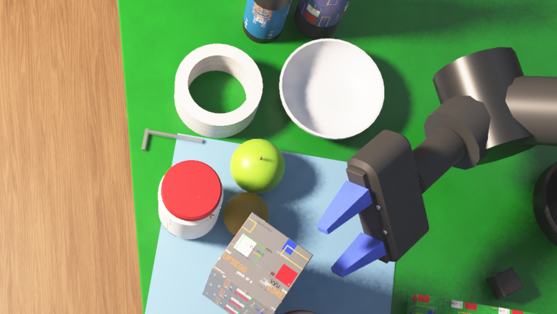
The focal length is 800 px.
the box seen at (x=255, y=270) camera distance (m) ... 0.753
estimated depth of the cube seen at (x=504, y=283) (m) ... 0.962
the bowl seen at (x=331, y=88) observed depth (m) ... 1.031
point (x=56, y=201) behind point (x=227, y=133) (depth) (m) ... 0.574
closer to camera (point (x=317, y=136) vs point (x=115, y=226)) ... point (x=317, y=136)
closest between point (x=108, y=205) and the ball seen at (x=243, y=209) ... ball seen at (x=243, y=209)
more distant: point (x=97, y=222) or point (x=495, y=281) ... point (x=97, y=222)
